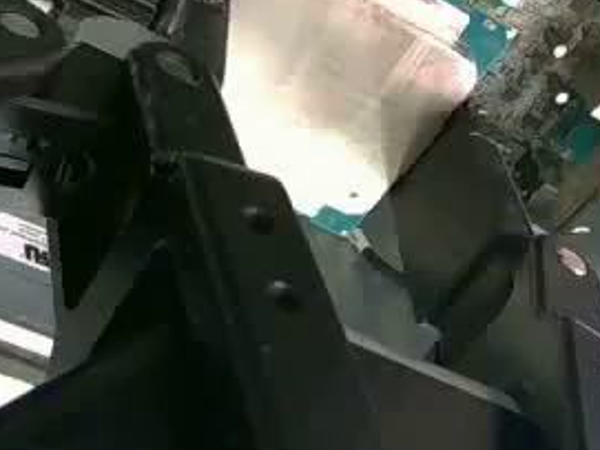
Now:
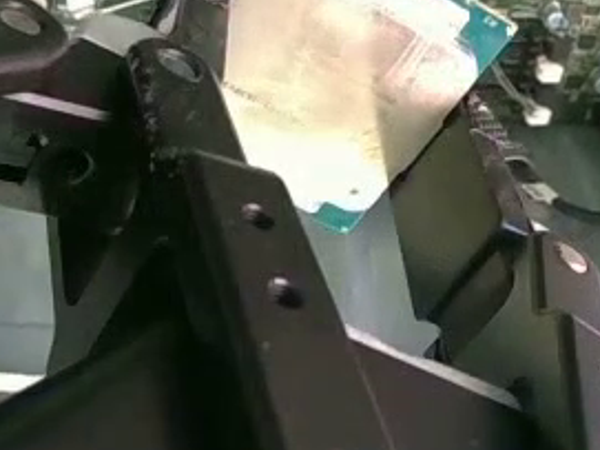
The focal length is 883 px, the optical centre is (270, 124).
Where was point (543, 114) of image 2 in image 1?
hidden
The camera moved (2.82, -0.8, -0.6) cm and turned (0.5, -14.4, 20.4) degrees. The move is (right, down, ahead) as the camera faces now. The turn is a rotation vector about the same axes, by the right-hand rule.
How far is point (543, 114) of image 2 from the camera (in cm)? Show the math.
Match in image 1: hidden, so can't triangulate
Estimated depth ~ 33.8 cm
